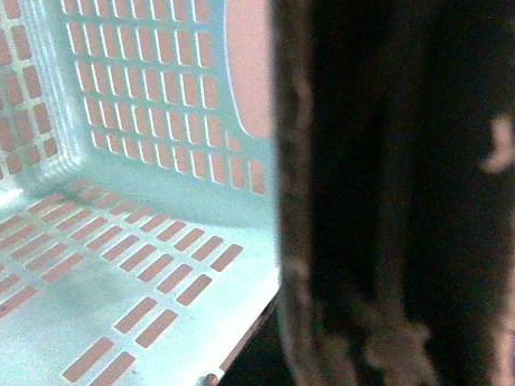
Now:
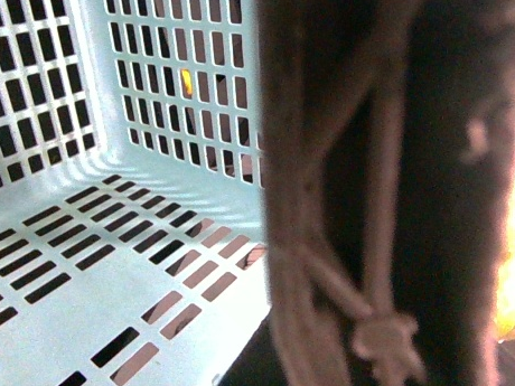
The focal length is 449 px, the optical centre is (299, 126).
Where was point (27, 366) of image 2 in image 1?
out of view
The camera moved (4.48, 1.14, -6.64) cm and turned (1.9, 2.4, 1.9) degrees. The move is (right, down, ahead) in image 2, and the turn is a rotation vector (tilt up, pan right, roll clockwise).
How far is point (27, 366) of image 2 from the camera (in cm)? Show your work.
Same point in image 1: out of view, so can't triangulate
Depth by eye ≈ 20.9 cm
